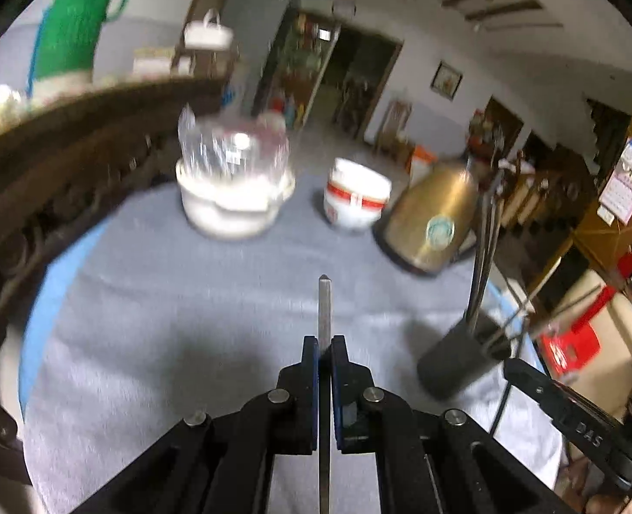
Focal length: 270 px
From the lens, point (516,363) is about 6.0 inches away.
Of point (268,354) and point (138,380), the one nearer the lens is point (138,380).
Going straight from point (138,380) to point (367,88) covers 197.3 inches.
